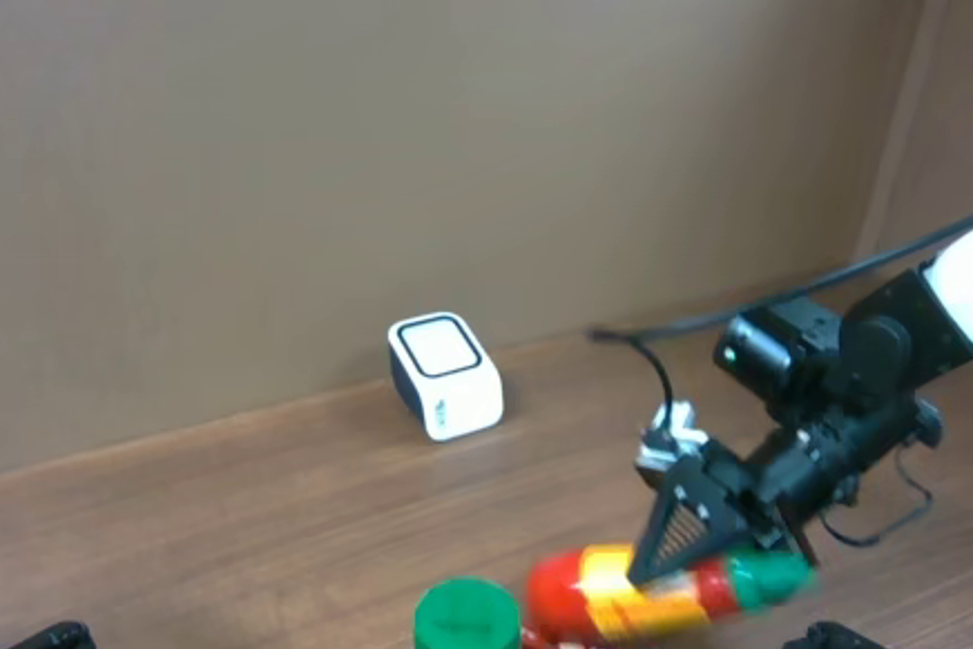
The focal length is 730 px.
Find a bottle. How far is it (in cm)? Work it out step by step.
Pixel: (588, 609)
Opposite edges: (530, 603), (812, 568)
Span in pixels = √((812 - 530)² + (603 - 568)²) = 284 px
Physical span ≈ 18.1 cm
Depth = focal length × physical span / span in pixels = 730 × 18.1 / 284 = 46.5 cm
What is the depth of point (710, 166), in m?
0.916
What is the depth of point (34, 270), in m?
0.646
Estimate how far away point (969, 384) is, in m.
0.796
